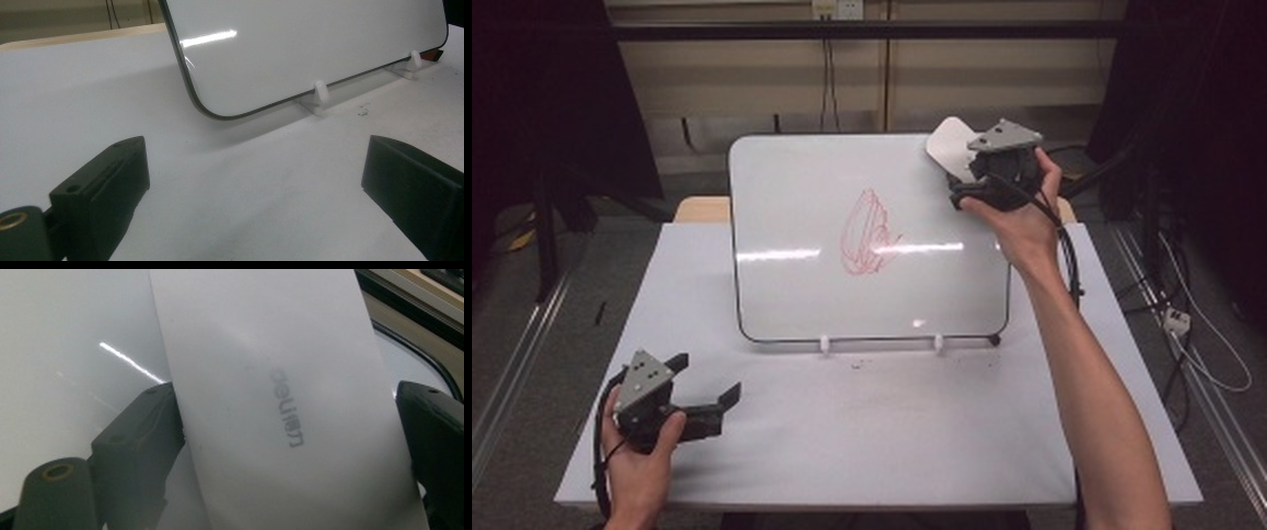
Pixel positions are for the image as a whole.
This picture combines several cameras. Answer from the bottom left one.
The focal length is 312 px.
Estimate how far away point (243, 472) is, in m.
0.08
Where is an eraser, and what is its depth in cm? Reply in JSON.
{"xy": [266, 353], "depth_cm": 8.0}
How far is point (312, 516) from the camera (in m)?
0.08
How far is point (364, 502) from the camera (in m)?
0.08
